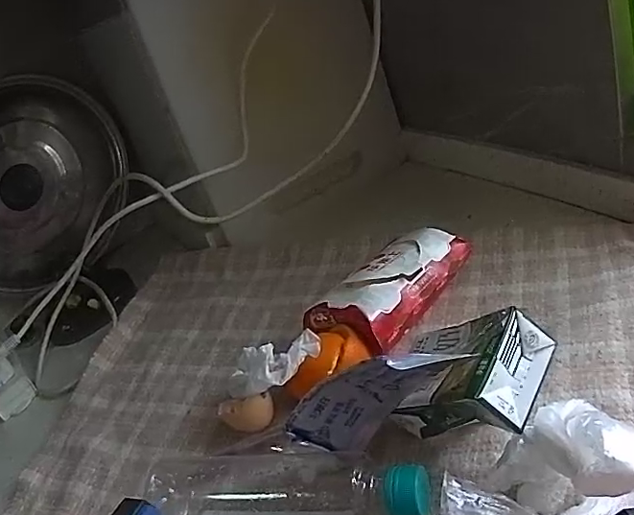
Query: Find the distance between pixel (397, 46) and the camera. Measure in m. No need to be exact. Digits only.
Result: 0.71
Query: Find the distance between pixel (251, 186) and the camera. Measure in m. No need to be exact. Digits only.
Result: 0.69
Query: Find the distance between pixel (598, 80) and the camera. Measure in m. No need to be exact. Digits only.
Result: 0.51
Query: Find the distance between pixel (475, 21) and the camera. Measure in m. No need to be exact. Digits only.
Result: 0.59
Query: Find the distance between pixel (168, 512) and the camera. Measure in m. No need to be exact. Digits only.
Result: 0.40
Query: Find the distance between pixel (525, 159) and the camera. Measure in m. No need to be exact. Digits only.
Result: 0.63
